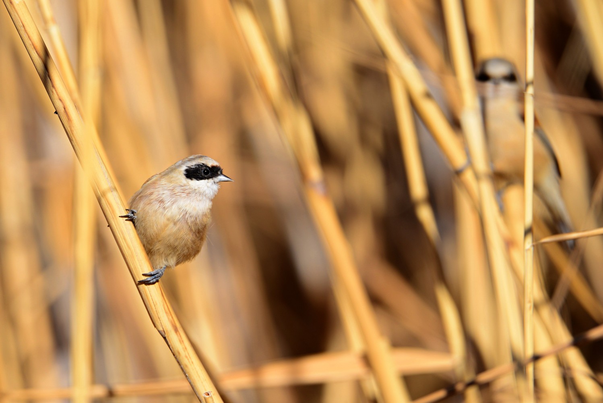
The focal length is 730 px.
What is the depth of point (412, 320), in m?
0.544
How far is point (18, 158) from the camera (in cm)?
46.8
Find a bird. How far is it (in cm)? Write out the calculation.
Location: (514, 139)
Endpoints: (482, 61), (562, 231)
Span in pixels = √((562 - 482)² + (231 - 61)²) = 188 px
True span ≈ 9.6 cm
Distance from the camera = focal length · true span / span in pixels = 730 · 9.6 / 188 = 37.3 cm
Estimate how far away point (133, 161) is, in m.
0.425
